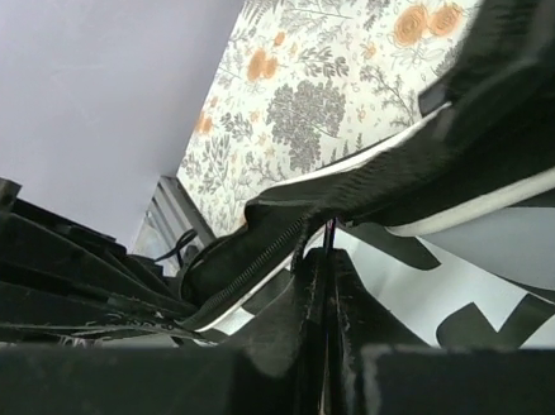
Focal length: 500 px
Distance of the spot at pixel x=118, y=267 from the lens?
29.4 cm.
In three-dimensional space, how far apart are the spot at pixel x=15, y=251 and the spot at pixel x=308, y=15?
45.1 cm.
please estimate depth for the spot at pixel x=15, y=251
25.8 cm.
